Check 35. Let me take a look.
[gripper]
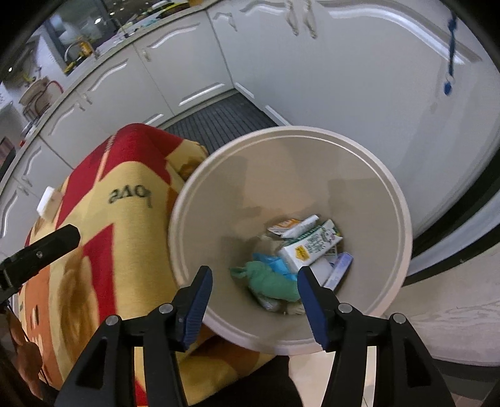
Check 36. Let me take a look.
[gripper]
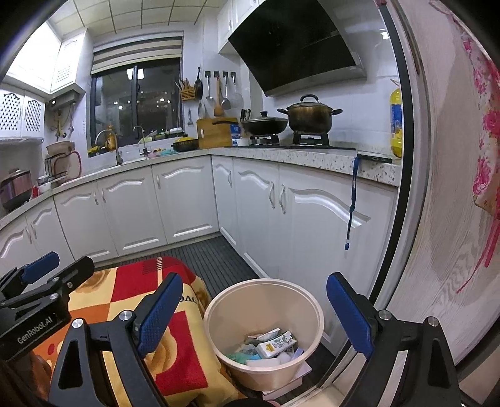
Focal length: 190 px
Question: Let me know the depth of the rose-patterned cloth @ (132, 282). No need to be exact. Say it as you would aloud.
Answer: Three hundred ninety-five millimetres.

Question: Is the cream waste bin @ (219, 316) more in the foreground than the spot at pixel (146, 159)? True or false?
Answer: True.

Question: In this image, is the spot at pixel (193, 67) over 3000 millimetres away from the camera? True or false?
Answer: False.

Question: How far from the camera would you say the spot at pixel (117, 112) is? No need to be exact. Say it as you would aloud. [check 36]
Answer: One thousand four hundred fifty-one millimetres.

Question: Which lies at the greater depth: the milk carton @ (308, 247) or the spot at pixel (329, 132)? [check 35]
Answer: The milk carton @ (308, 247).

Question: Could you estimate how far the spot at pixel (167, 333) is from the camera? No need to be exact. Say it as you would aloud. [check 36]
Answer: Two hundred seventy millimetres.

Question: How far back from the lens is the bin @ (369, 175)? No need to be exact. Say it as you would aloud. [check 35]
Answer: Two hundred two millimetres.

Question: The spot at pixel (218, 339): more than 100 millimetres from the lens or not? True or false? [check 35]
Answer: True.

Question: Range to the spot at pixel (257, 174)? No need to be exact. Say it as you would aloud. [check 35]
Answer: Two hundred ninety-four millimetres.

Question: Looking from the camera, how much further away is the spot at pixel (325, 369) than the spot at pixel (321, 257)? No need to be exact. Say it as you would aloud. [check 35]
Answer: Ninety-six millimetres.

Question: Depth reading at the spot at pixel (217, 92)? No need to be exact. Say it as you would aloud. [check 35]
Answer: One thousand one hundred twenty-five millimetres.

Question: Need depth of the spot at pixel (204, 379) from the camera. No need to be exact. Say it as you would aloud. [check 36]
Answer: Two hundred three millimetres.

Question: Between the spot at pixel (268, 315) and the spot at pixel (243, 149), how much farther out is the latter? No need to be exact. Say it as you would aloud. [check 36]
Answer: Three hundred ten millimetres.

